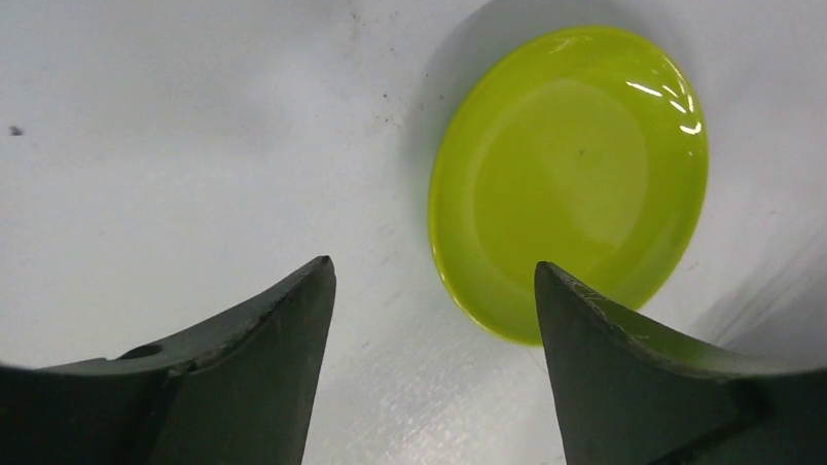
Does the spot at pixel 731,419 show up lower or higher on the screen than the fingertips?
Lower

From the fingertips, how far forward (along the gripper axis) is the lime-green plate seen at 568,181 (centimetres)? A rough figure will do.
7 cm

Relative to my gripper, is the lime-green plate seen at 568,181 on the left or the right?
Right

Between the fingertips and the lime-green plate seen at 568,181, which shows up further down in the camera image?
The fingertips

